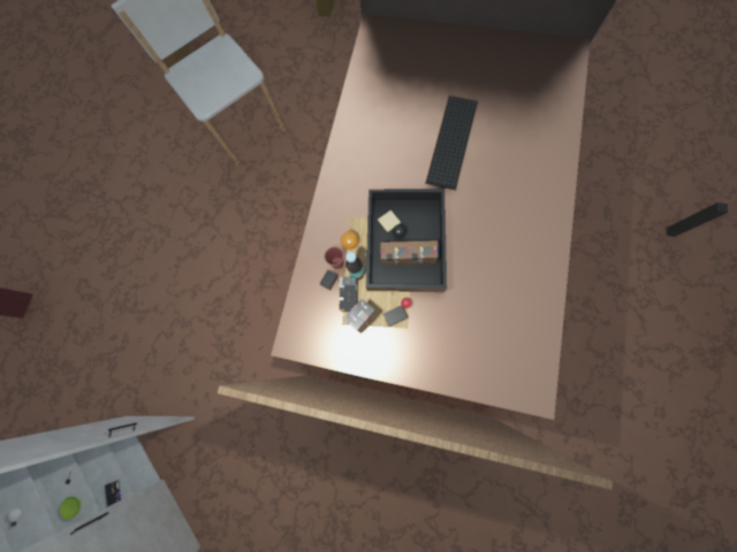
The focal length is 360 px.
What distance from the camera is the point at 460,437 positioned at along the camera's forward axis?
1.062 meters

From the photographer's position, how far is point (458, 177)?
1.484m

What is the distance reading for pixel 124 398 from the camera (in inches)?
81.48

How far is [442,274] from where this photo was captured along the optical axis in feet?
4.392

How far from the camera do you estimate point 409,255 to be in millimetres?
1348

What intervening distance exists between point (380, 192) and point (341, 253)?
0.959ft

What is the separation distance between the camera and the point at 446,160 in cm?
150.3

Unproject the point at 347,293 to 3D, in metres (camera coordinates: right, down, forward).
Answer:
(-0.079, 0.066, 1.340)

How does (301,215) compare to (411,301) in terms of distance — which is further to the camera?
(301,215)

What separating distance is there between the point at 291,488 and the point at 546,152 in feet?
6.687

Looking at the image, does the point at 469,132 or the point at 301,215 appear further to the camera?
the point at 301,215

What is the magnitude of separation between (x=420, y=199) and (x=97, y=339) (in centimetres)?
208.8

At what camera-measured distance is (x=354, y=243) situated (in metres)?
1.399

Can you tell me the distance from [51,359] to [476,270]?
249.0 centimetres

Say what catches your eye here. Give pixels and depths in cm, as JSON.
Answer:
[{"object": "box", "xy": [409, 252], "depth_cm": 135.1}, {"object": "keyboard", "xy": [451, 143], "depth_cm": 152.3}, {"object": "block", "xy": [395, 315], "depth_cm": 134.4}]

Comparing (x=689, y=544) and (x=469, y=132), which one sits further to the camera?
(x=689, y=544)

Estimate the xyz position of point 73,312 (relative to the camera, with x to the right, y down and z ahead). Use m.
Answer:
(-1.818, 0.223, 2.216)

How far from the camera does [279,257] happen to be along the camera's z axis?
2214mm
